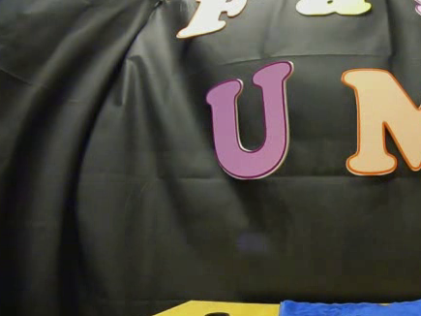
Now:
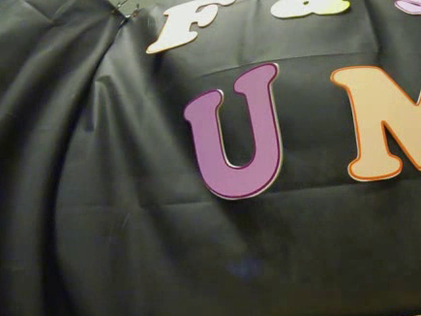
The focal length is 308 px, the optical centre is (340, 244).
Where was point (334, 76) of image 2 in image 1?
[345, 76]
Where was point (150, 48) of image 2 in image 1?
[180, 33]
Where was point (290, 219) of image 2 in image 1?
[291, 202]
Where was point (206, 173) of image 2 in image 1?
[220, 154]
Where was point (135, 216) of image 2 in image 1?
[152, 188]
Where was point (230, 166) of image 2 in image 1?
[243, 149]
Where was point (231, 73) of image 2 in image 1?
[252, 64]
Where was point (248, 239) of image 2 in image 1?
[251, 217]
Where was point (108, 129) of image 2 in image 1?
[136, 105]
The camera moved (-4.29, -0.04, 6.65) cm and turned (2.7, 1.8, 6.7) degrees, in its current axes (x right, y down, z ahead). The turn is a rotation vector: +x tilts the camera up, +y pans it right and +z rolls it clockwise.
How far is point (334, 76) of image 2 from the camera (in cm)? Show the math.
Same point in image 1: (345, 76)
Lens distortion: too large to triangulate
Depth ≈ 63.3 cm
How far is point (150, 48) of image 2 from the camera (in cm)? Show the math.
Same point in image 1: (180, 33)
Lens distortion: too large to triangulate
Depth ≈ 63.4 cm
